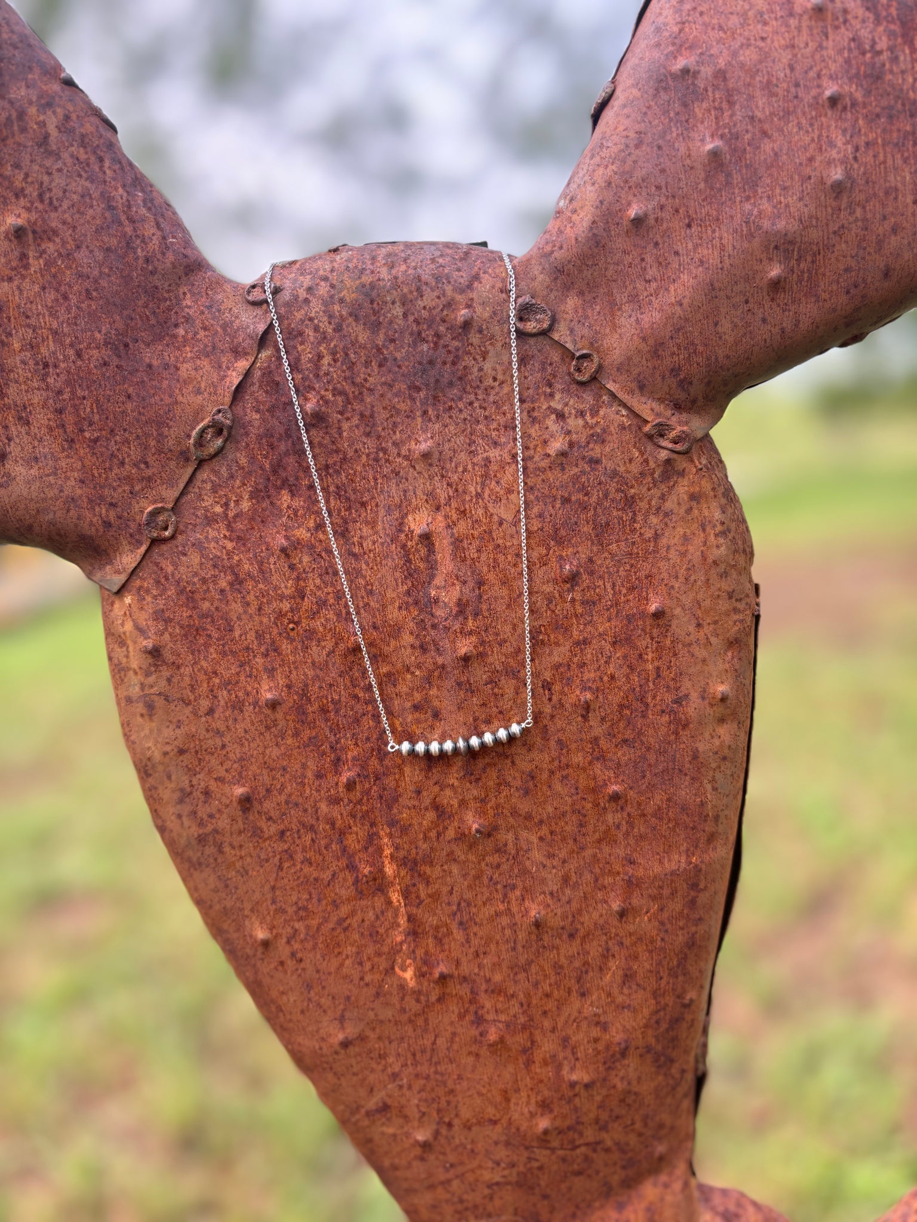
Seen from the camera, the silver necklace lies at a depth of 49.1 centimeters.
